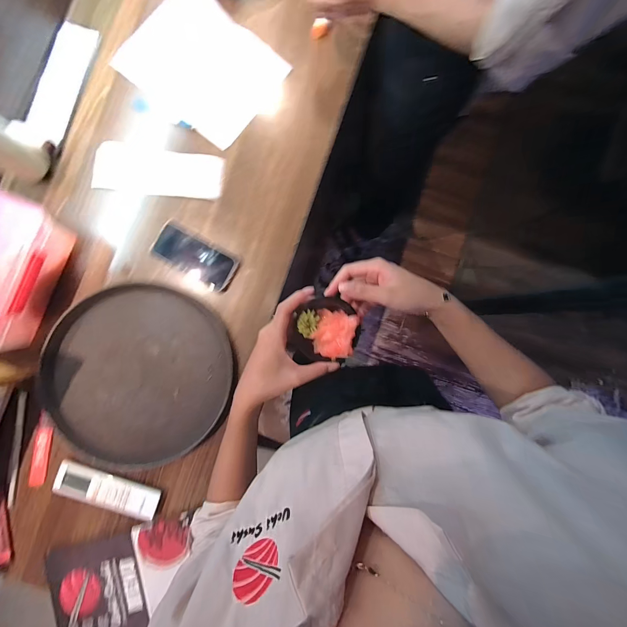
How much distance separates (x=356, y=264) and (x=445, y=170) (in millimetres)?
1522

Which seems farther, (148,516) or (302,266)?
(302,266)

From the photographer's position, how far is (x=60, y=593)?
1.708ft

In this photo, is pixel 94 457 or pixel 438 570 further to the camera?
pixel 94 457

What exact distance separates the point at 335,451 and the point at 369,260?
0.734ft

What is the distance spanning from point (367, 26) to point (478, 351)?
2.228 ft

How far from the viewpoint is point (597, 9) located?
0.34m

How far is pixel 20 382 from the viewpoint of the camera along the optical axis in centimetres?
54.2

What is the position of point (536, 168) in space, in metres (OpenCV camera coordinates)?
(1.127, -0.734, 1.433)

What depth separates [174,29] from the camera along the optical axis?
1.934 feet

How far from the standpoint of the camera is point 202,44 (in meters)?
0.60

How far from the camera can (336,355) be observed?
0.35 metres

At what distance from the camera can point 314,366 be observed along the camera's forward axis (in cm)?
35.7

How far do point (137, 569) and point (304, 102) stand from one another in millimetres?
965

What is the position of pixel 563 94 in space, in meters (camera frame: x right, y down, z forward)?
(1.095, -0.963, 1.246)

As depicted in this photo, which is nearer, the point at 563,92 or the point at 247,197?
the point at 247,197

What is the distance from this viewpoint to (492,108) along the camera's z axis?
4.213 feet

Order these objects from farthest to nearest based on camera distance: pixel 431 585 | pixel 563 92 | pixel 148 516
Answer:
1. pixel 563 92
2. pixel 148 516
3. pixel 431 585

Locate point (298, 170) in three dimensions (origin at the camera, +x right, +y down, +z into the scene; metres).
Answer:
(-0.031, -0.298, 0.593)

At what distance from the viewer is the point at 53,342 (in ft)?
1.76

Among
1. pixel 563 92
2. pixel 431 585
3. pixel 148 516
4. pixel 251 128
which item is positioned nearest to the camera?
pixel 431 585

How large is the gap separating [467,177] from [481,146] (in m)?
0.16

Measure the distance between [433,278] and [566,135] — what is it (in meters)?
0.84
